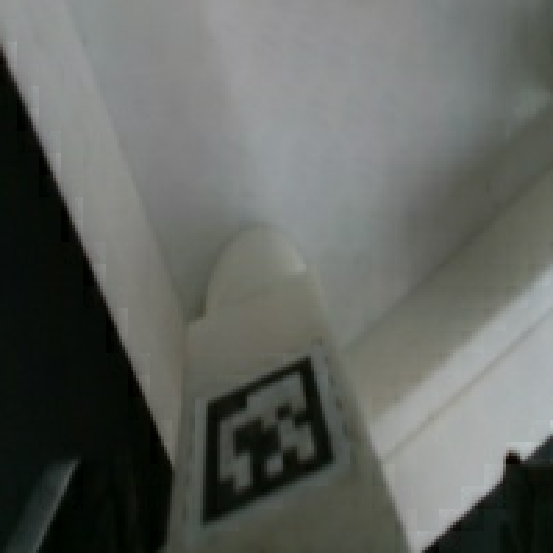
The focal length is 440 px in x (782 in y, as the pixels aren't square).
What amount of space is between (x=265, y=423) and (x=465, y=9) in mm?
91

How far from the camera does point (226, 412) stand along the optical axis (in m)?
0.079

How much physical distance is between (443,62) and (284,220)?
5.2 cm

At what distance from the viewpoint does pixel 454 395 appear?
0.113 meters

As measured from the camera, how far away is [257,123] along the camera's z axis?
12.2 cm

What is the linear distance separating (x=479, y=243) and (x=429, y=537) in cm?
5.0

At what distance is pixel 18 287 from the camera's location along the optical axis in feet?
0.413

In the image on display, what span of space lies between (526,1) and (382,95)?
4.4 cm

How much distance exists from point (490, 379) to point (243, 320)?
0.065 meters

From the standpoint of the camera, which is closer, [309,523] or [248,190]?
[309,523]

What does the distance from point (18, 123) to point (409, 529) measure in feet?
0.397

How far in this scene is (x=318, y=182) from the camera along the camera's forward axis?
126 millimetres

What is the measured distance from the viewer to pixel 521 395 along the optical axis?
11.5 centimetres

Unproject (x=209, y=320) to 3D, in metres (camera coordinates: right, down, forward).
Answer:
(-0.015, 0.006, 0.101)

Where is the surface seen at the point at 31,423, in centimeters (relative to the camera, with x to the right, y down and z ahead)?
(-7.3, 2.5, 13.4)

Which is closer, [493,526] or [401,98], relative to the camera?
[401,98]

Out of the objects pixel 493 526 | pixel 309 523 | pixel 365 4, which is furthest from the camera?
pixel 493 526

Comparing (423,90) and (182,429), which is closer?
(182,429)

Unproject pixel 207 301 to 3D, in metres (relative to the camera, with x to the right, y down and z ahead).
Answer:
(-0.020, 0.004, 0.125)

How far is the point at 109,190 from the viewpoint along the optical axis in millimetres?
105

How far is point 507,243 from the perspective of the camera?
122 mm

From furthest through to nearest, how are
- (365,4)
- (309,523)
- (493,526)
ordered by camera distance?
(493,526)
(365,4)
(309,523)

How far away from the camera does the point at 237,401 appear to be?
0.080 meters
